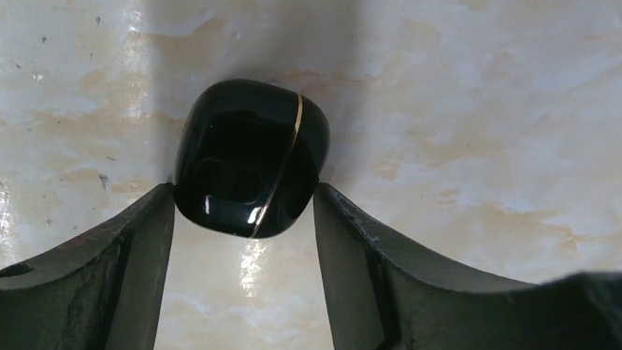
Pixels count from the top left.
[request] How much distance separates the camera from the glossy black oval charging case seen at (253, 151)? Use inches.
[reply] 4.7
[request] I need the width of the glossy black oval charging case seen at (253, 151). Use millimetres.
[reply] 44
